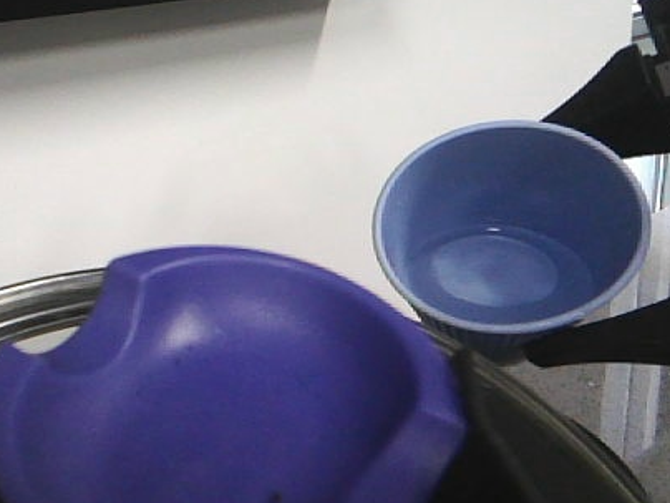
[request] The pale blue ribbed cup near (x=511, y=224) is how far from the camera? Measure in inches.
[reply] Approximately 12.7 in.
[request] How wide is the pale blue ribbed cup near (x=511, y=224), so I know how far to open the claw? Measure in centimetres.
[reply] About 8.7 cm, judging by the image.
